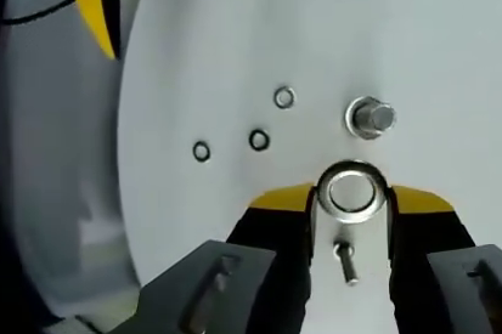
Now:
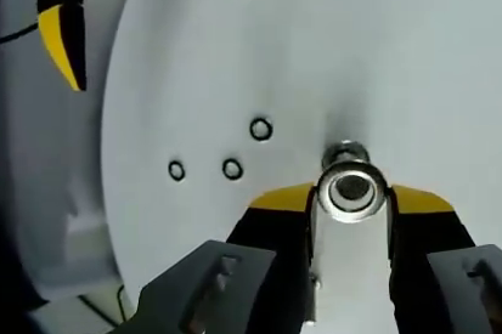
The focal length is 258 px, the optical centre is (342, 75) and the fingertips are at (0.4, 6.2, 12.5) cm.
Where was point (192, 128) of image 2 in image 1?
[216, 106]
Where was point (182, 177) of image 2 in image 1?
[208, 157]
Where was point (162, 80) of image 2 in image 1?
[183, 67]
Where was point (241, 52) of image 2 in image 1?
[259, 34]
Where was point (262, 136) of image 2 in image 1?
[285, 105]
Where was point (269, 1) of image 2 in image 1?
out of view
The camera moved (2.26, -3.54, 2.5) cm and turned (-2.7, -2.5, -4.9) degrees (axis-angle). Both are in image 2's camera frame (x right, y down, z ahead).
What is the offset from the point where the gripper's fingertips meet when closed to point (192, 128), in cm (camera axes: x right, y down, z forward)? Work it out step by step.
Match in image 1: (216, 106)
Lens distortion: too large to triangulate
Depth by eye ≈ 18.4 cm
Right of the camera ≈ -12.4 cm
Down from the camera ≈ 4.4 cm
From the fingertips = (right, down, depth) - fingertips = (-12.4, 4.4, 18.4) - (0.4, 6.2, 12.5) = (-12.8, -1.8, 5.9) cm
Is that point where the fingertips would close? no
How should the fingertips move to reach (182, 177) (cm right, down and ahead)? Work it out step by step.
Match in image 1: (208, 157)
Lens distortion: too large to triangulate
Depth by eye ≈ 17.8 cm
Right of the camera ≈ -13.7 cm
Down from the camera ≈ 8.8 cm
From the fingertips = (right, down, depth) - fingertips = (-13.7, 8.8, 17.8) - (0.4, 6.2, 12.5) = (-14.1, 2.6, 5.3) cm
Is that point where the fingertips would close? no
